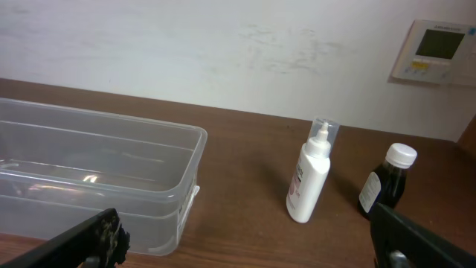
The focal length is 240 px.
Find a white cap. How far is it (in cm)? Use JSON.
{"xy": [400, 157], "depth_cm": 29.9}
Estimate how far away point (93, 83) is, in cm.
62.7
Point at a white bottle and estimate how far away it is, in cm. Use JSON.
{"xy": [313, 167], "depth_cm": 28.0}
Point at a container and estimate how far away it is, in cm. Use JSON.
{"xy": [90, 161], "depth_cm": 35.2}
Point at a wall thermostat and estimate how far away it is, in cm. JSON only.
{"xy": [436, 58], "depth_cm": 52.3}
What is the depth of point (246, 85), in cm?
60.1
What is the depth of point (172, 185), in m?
0.356
